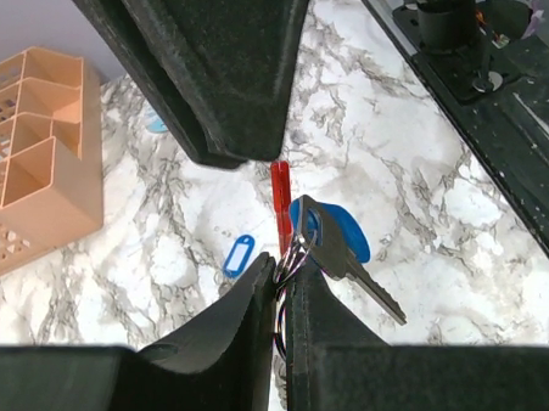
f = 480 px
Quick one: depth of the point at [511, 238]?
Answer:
I'd estimate 0.395 metres.
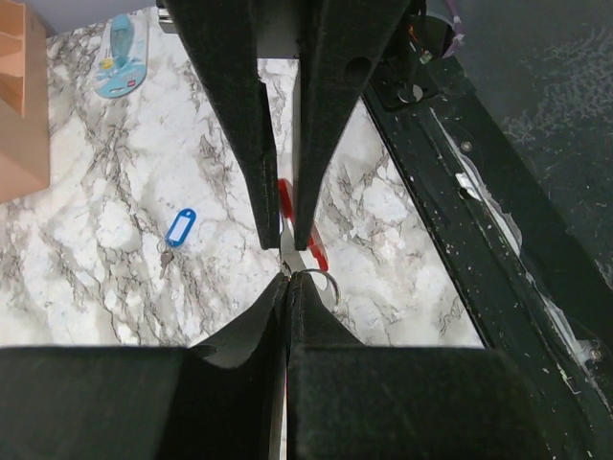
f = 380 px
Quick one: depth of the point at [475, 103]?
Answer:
I'd estimate 0.451 metres.
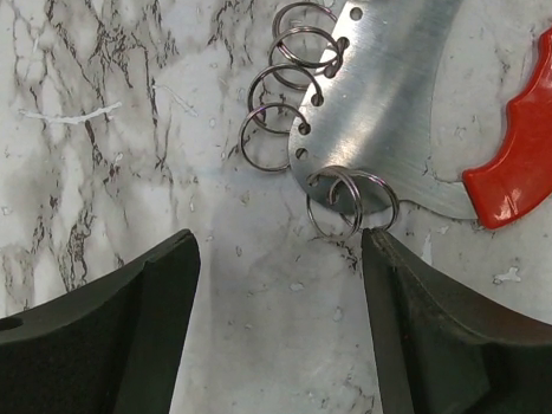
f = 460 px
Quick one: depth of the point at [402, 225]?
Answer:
I'd estimate 0.152 metres.
